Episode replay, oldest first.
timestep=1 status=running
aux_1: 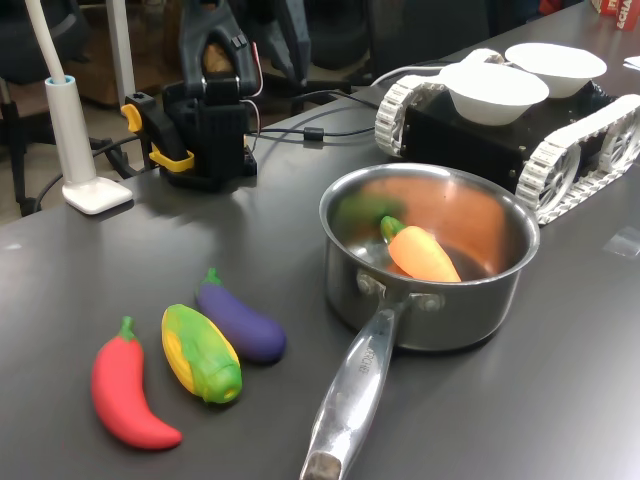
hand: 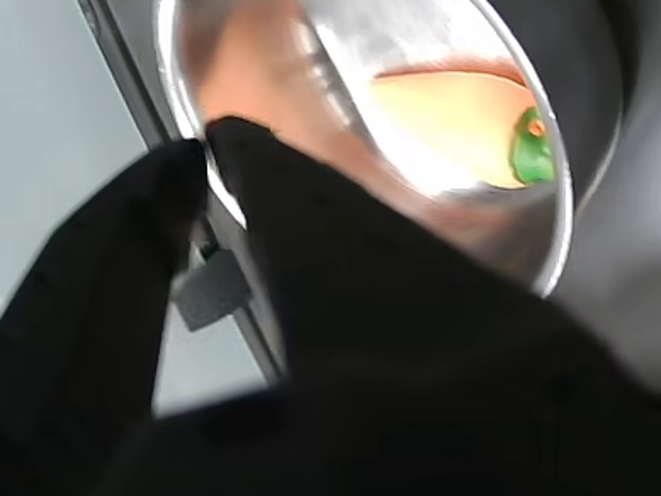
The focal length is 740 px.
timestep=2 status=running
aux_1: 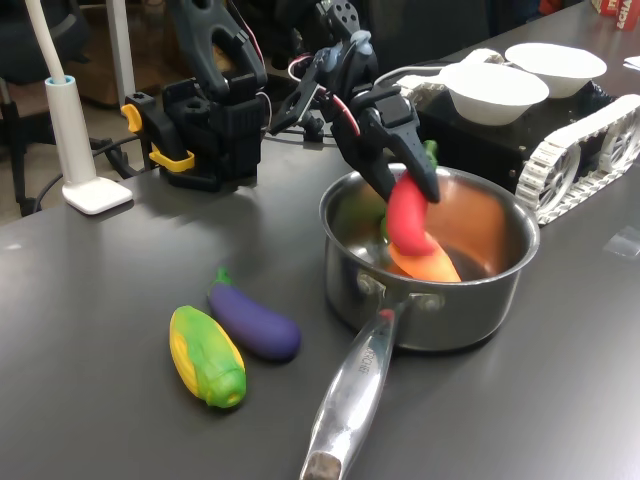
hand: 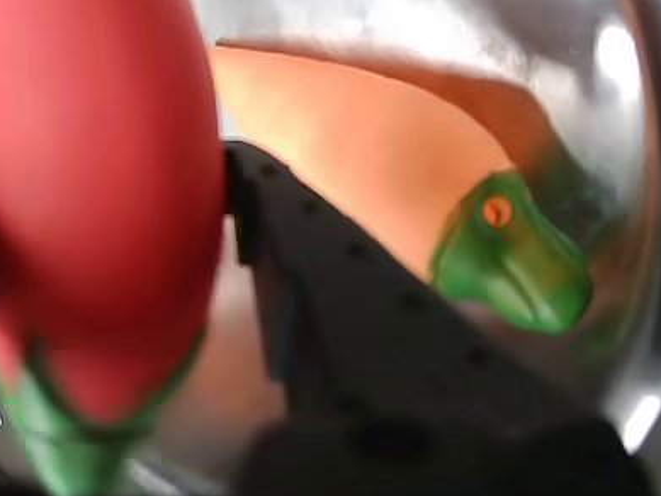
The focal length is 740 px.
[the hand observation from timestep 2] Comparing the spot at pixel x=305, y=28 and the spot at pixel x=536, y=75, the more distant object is the spot at pixel x=305, y=28.
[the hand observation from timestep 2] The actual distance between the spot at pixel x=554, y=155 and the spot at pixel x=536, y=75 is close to 2.1 cm.
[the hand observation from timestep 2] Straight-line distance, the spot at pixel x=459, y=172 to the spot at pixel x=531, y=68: 3.5 cm.
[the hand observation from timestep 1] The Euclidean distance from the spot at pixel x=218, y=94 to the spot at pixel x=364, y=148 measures 8.9 cm.
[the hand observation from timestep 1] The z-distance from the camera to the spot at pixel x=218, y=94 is 37.6 cm.
